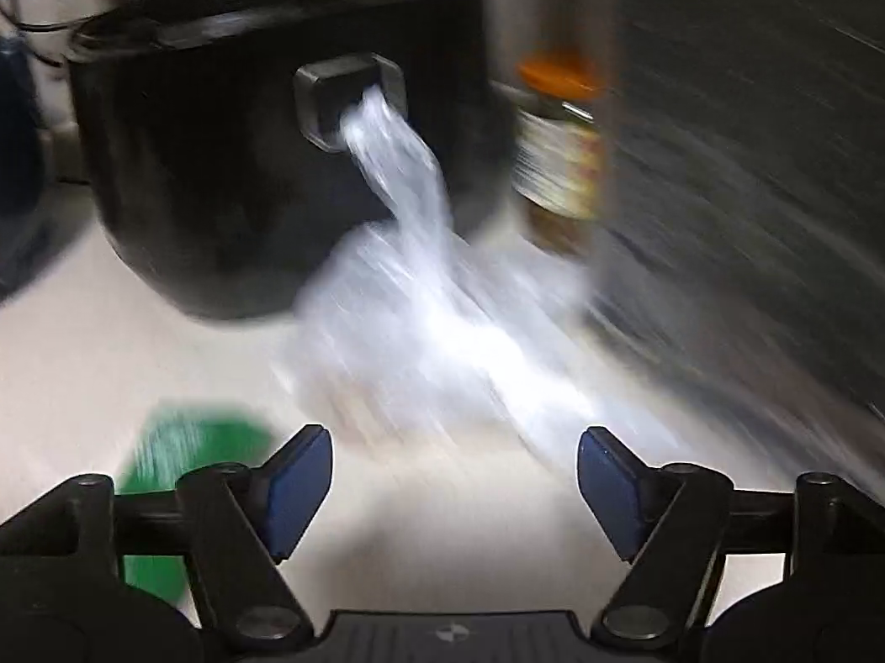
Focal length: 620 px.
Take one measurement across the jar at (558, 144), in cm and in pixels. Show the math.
Actual size ≈ 12.1 cm
Opposite edges: (555, 251), (561, 53)
Size in the image = sqrt((561 - 555)^2 + (251 - 53)^2) = 198 px
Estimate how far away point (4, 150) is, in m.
0.366
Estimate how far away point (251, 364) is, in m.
0.321
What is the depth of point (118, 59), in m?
0.248
